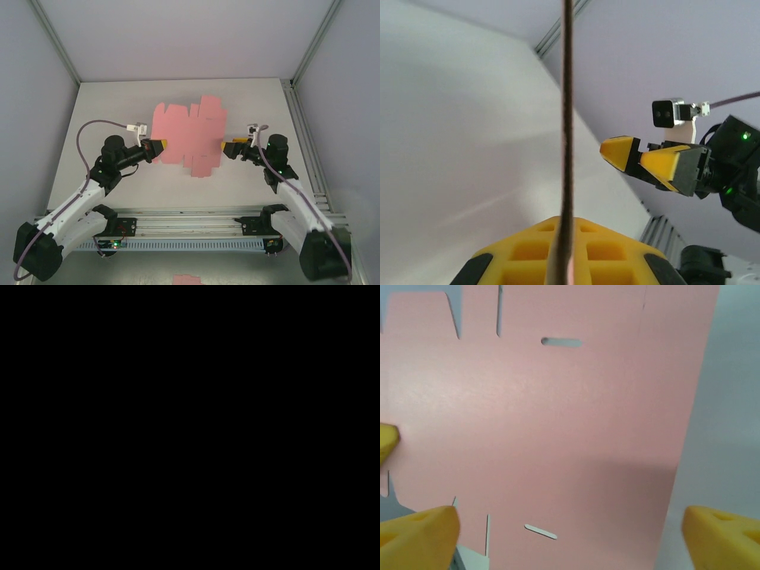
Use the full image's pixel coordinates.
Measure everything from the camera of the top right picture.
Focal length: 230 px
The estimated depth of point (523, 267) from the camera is 0.059 m.
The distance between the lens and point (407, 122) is 0.329 m.
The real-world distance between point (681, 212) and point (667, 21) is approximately 0.566 m.
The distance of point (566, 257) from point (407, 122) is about 0.355 m.
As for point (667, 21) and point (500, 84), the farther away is point (667, 21).
